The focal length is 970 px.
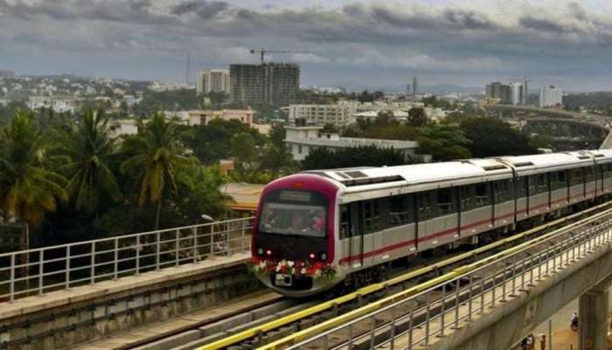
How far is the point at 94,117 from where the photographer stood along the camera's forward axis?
152ft

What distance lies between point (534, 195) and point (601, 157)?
12.0 m

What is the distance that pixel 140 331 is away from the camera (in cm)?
1844

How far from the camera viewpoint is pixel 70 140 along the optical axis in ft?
152

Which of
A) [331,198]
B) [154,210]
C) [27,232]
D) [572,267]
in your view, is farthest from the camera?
[154,210]

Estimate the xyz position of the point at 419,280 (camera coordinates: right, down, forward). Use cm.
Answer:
(270, 252, 2311)

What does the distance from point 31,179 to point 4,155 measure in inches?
57.0

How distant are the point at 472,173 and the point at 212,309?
33.6 ft

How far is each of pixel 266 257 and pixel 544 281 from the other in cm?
666

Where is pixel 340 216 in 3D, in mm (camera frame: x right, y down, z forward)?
(705, 848, 19766)

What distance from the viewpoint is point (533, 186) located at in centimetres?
3422

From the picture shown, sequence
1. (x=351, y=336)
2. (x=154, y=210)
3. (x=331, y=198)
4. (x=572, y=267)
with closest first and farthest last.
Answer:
(x=351, y=336) → (x=331, y=198) → (x=572, y=267) → (x=154, y=210)

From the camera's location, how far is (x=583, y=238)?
2775 centimetres

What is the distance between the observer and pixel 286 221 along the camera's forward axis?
2000cm

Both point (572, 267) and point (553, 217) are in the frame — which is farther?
point (553, 217)

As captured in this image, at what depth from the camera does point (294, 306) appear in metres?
20.0

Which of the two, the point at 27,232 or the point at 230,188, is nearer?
the point at 27,232

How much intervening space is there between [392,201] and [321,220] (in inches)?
128

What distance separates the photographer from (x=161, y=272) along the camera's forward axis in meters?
20.2

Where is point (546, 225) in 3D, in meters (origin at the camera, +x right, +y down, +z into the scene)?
(8.04, 1.68, 32.28)

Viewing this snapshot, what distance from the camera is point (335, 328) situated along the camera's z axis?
1309 centimetres

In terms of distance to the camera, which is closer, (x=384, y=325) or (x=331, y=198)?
(x=384, y=325)

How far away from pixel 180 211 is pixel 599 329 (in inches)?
928
